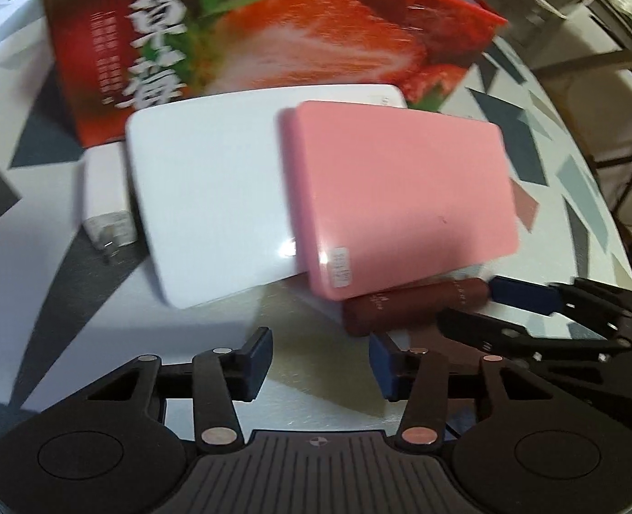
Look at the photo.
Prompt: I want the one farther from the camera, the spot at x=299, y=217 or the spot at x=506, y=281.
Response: spot at x=506, y=281

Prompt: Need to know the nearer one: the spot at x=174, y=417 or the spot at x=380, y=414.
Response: spot at x=174, y=417

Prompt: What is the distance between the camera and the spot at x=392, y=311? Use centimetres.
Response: 17.5

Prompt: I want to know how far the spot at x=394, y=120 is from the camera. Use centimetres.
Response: 18.1

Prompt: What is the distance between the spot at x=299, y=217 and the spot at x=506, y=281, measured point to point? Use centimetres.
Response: 14.6

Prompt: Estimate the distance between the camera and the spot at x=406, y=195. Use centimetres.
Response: 18.3

